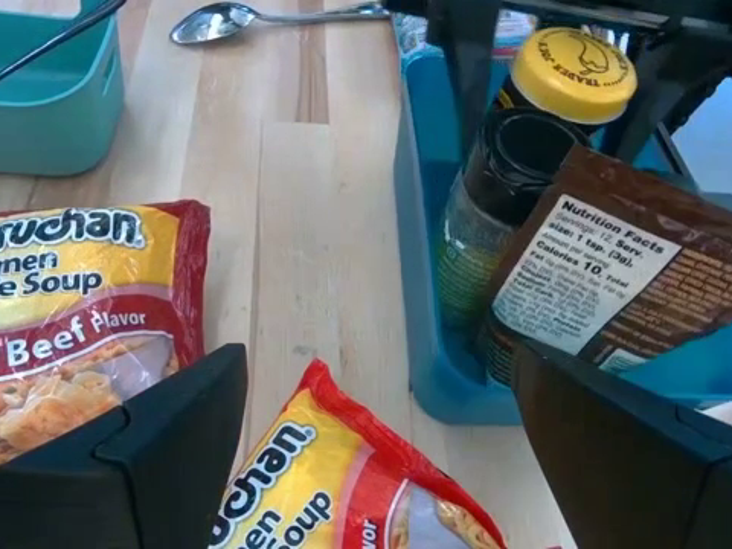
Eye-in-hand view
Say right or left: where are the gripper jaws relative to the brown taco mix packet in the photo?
left
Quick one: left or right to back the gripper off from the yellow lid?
left
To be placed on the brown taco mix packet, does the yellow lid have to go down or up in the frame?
down
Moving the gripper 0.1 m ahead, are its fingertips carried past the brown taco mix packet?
Yep.
